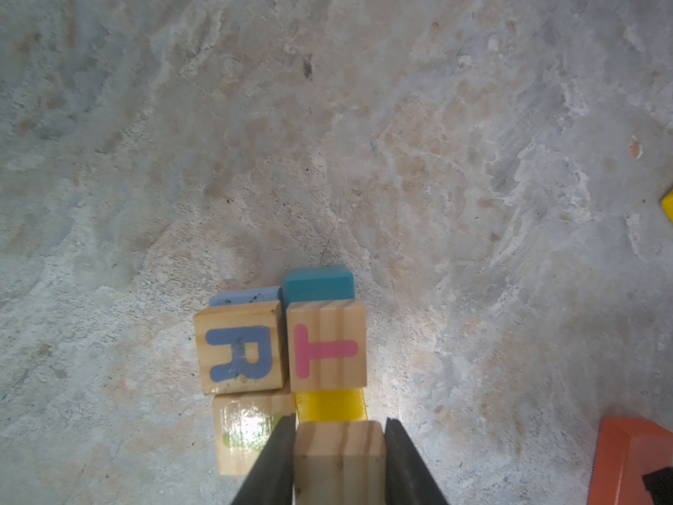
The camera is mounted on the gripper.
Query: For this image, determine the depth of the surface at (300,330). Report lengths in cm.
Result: The depth is 10.4 centimeters.
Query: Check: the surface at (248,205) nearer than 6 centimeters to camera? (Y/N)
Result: N
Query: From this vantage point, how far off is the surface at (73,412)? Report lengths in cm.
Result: Its depth is about 14.4 centimeters.
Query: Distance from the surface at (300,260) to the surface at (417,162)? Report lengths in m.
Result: Close to 0.077 meters.
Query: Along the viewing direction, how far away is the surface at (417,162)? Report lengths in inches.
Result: 5.8 inches or so.
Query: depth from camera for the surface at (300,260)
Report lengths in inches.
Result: 5.8 inches from the camera.
